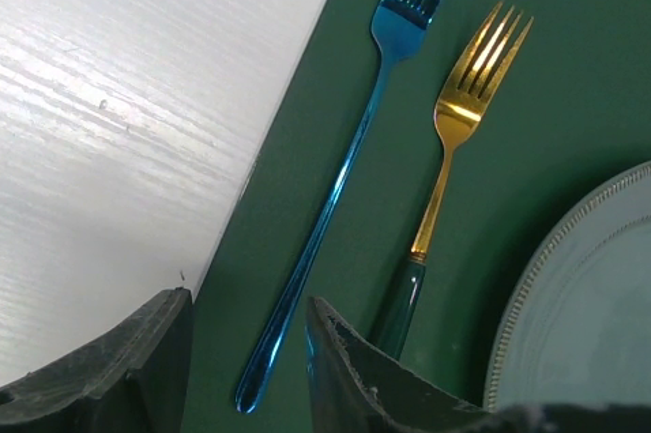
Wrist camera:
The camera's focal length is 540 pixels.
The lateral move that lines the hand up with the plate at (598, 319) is 171 mm right.
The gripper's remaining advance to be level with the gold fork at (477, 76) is 119 mm.
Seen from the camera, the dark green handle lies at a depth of 229 mm.
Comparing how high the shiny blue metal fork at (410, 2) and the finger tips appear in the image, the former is higher.
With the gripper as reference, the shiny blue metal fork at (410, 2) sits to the right.
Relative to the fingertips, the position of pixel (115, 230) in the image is higher.
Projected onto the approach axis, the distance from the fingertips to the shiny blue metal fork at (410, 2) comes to 131 mm.
